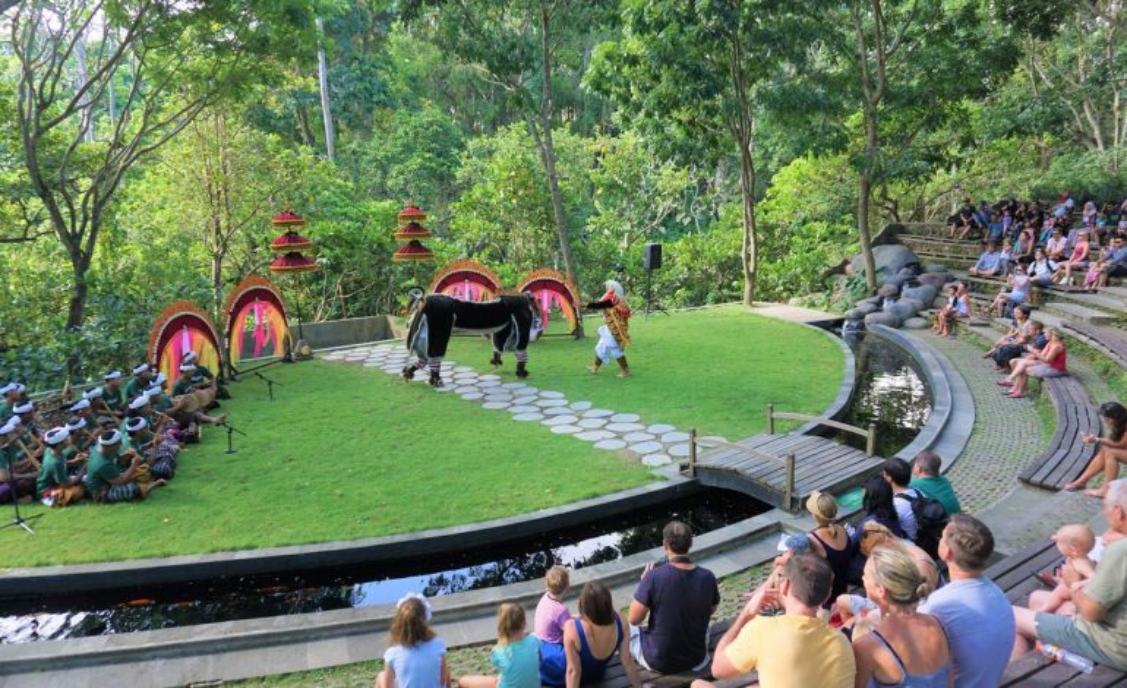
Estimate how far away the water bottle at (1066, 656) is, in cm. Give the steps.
Endpoints: (1037, 646), (1094, 669)
Real size: about 29.9 cm
Size in pixels = sqrt((1094 - 1037)^2 + (669 - 646)^2) = 61 px
Focal length: about 690 px
Distance = focal length * real size / size in pixels = 690 * 29.9 / 61 = 338.2 cm
